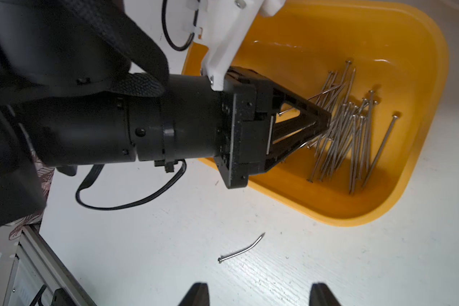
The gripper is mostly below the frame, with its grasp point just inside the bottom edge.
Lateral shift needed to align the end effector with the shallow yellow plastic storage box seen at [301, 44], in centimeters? right 4.7
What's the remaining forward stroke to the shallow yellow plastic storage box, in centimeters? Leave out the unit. 23.5
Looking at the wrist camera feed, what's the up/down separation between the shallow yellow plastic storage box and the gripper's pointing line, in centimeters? up 7.1
